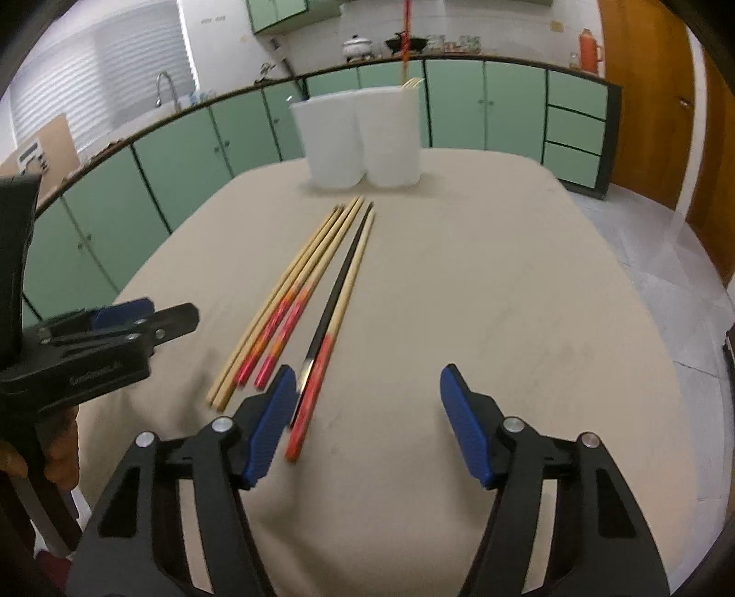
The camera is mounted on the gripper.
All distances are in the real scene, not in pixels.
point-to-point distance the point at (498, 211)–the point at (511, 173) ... 0.12 m
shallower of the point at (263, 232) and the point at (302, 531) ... the point at (302, 531)
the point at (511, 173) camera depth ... 0.33 m
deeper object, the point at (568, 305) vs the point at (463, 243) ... the point at (463, 243)
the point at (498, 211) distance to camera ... 0.26 m
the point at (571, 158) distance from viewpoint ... 1.18 m
